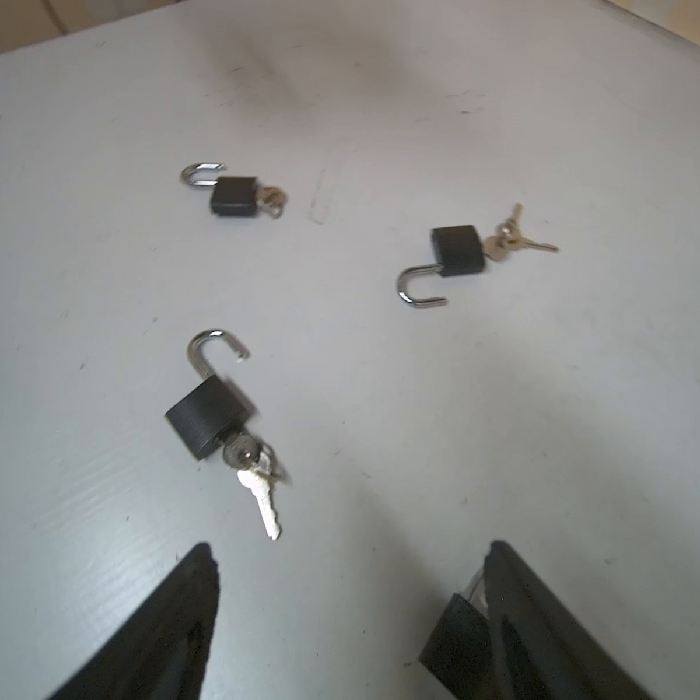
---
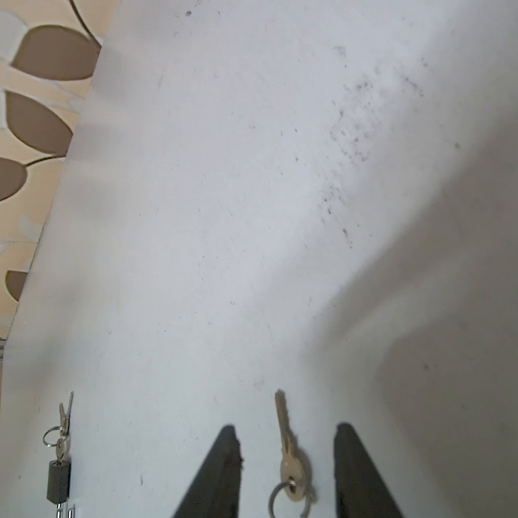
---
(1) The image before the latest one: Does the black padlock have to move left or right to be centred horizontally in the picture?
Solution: left
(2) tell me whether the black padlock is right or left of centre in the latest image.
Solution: left
